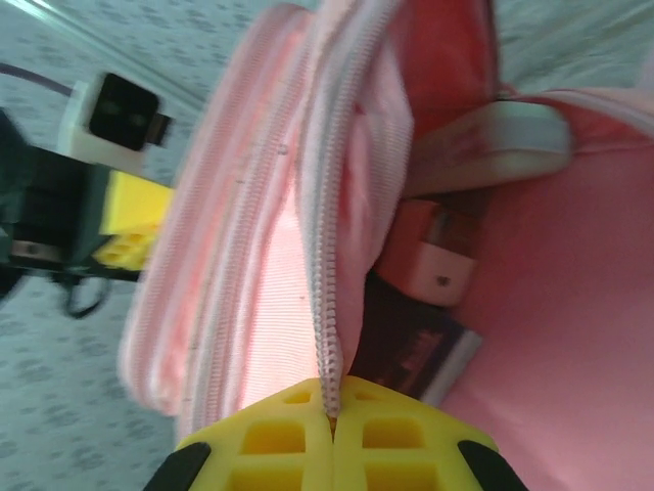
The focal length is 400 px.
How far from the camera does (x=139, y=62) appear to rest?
0.789m

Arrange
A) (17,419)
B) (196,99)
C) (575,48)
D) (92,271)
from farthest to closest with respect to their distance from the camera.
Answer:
(196,99) → (17,419) → (575,48) → (92,271)

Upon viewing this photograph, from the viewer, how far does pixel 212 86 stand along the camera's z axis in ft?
2.695

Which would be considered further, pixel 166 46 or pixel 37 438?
pixel 166 46

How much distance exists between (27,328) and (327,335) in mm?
765

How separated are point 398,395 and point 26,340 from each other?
0.772 m

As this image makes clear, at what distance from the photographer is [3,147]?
269 millimetres

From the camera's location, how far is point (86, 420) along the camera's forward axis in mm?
677

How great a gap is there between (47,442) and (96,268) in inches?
24.03

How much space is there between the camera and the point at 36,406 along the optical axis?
0.642 meters

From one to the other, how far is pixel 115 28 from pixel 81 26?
60 mm

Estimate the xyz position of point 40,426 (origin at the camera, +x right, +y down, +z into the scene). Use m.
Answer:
(-0.468, 0.292, 0.642)

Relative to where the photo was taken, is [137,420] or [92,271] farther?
[137,420]

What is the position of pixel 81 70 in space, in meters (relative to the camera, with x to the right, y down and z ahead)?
(-0.469, -0.333, 0.749)

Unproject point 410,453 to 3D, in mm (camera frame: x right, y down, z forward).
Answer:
(12, 31, 60)

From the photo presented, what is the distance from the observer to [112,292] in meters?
0.727

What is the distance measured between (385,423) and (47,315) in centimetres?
77.4

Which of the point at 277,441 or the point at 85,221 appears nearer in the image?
the point at 277,441

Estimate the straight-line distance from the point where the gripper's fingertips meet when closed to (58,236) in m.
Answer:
0.219

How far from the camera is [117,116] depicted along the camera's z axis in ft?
0.848

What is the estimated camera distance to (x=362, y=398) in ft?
0.265

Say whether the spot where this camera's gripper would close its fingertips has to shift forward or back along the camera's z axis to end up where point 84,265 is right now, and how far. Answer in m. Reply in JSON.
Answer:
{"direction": "forward", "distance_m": 0.128}

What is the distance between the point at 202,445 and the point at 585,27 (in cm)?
47.3

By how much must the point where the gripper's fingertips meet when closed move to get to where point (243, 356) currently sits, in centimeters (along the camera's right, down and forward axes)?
(-3.0, 0.2, 4.3)

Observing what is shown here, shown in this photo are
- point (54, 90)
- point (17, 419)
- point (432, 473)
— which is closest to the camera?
point (432, 473)

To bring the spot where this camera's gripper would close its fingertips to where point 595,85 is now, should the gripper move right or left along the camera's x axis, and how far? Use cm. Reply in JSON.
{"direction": "right", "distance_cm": 23.0}

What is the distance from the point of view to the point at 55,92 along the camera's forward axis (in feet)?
2.366
